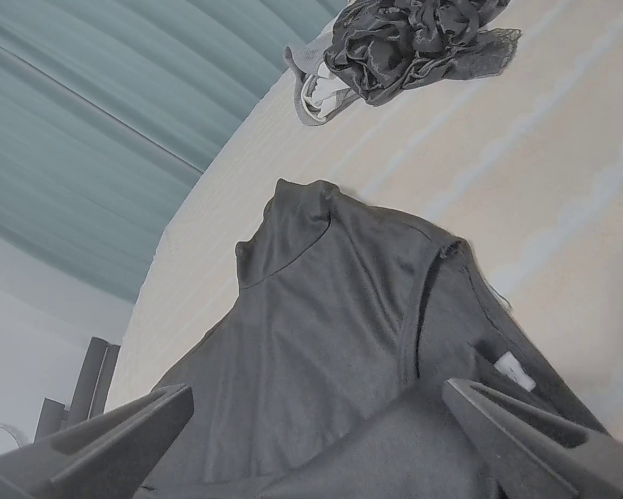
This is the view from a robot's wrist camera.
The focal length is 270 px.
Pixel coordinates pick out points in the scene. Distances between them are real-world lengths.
distance from the point at (88, 367) to the point at (115, 167)? No need to be exact.

1.6 meters

depth of the point at (246, 283)
No need to be exact.

0.3 meters

Which of the point at (88, 367) and the point at (71, 115) is at the greater distance from the camera?

the point at (88, 367)

Find the distance between the point at (115, 167) and the camera. No need to be exact.

1.5 meters

For the point at (531, 239) and the point at (85, 384), which is farther from the camera?

the point at (85, 384)

From this vantage point, how far off is the point at (308, 369)? No need to be exact.

0.2 meters

